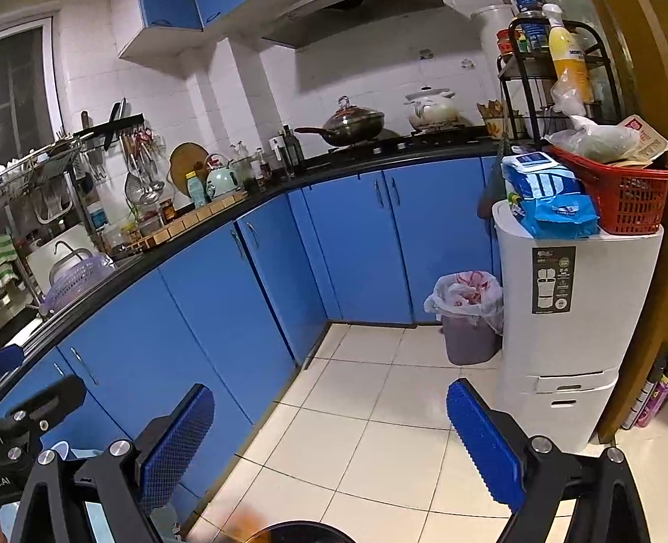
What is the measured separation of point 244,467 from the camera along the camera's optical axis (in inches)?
35.65

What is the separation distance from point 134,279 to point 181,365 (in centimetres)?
29.7

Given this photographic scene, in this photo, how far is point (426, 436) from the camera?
859 millimetres

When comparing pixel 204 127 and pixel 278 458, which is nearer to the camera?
pixel 278 458

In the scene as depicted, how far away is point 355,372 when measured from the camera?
1.24 m

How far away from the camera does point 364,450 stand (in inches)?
34.54

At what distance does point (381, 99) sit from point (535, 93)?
80.8 centimetres

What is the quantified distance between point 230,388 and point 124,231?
0.79 meters

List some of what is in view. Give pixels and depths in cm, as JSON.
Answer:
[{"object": "orange scrap", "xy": [252, 538], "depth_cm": 30.5}]

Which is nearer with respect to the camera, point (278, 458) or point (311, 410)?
point (278, 458)

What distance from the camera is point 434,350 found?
1231 millimetres

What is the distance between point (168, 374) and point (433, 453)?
854mm

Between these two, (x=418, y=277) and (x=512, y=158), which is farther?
(x=418, y=277)

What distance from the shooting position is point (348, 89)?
1.47m

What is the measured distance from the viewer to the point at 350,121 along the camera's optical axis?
127.1cm

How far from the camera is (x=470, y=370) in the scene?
105.7 cm

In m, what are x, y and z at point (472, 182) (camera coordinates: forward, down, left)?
(0.986, -0.331, -0.502)

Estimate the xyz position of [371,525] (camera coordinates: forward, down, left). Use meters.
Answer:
(0.621, 0.705, -0.111)
